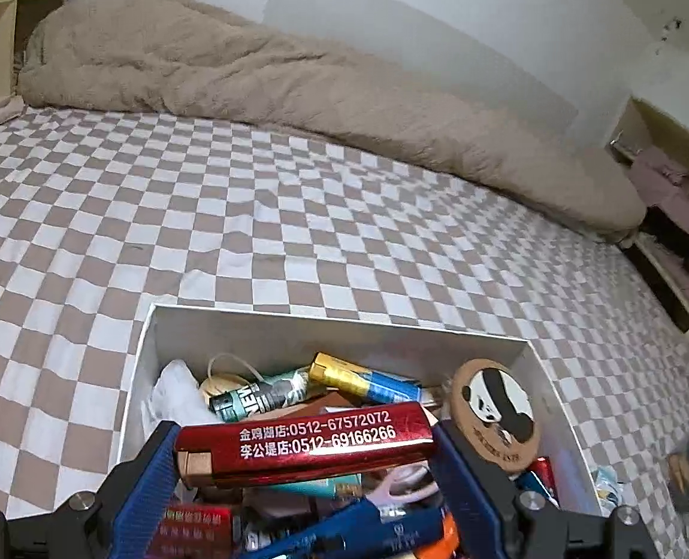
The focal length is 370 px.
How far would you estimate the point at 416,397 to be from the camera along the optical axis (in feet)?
0.782

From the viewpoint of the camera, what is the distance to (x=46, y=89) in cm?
50.5

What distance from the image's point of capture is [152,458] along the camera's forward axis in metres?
0.078

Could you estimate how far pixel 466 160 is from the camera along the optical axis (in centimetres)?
84.0

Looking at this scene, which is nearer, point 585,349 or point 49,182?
point 49,182

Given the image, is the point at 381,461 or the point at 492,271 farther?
the point at 492,271

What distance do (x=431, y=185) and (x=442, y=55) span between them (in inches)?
20.81

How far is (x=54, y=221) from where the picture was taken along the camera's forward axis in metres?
0.341

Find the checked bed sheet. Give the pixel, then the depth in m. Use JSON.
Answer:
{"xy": [247, 218], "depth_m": 0.468}

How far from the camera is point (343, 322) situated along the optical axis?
0.779 feet

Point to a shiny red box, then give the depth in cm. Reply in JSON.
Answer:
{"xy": [307, 445], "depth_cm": 9.6}

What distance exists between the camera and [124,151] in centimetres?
50.7

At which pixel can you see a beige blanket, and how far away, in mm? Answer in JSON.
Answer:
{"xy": [277, 80], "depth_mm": 719}

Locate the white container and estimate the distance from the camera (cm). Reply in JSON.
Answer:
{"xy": [139, 373], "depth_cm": 16.5}

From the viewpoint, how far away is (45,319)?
0.256m

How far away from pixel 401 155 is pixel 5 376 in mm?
830

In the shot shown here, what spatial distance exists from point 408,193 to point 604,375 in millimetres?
506

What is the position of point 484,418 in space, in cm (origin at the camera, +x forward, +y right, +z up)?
(24.0, 10.4, -9.7)

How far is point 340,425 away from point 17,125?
789mm

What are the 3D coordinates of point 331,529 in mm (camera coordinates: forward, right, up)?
(149, -3, -120)

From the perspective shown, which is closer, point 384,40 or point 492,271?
point 492,271
